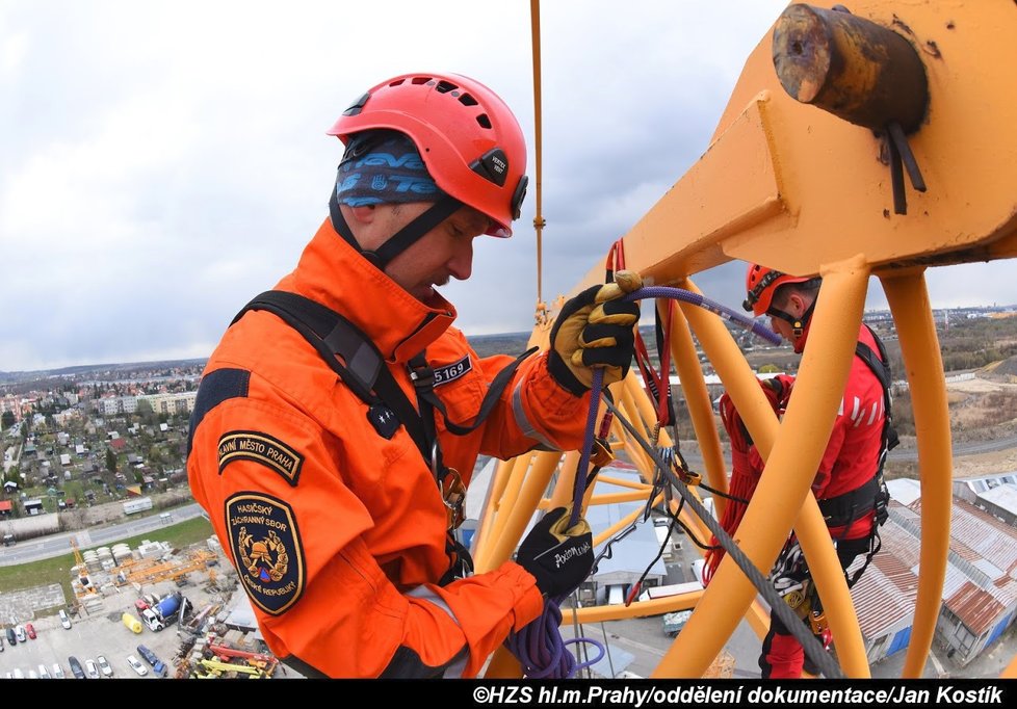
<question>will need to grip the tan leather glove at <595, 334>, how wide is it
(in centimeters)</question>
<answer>Roughly 13.1cm</answer>
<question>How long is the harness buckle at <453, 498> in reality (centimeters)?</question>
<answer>Roughly 9.7cm</answer>
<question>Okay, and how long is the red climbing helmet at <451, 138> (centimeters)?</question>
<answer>Roughly 27.9cm</answer>
